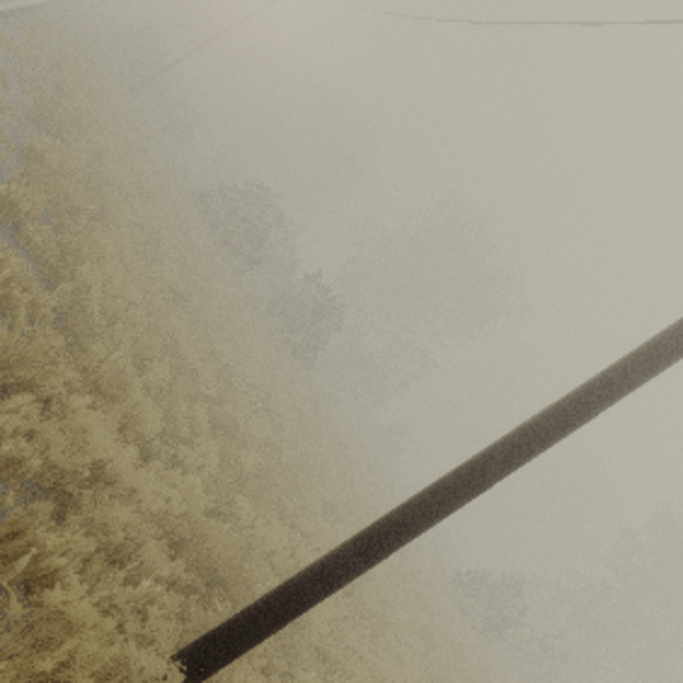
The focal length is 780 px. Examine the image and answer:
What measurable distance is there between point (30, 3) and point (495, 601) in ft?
86.3

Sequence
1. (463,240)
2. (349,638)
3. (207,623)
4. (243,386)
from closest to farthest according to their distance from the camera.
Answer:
(207,623)
(349,638)
(243,386)
(463,240)

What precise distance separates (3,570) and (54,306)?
218 inches

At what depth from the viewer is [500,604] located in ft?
89.2

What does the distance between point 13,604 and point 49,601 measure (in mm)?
191

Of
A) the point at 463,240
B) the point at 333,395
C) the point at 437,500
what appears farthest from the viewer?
the point at 463,240

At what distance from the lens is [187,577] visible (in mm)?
7902

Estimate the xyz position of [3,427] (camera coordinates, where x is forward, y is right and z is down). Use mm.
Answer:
(6098, -2536, 681)

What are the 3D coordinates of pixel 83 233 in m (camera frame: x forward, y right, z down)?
(13.24, -4.13, -1.70)

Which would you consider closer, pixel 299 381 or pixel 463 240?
pixel 299 381

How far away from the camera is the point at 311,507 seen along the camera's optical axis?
15.4 metres

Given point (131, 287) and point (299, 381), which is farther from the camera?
point (299, 381)

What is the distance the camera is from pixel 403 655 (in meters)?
14.6

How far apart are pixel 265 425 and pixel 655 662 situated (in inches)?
1105

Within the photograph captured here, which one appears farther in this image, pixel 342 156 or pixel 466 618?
pixel 342 156
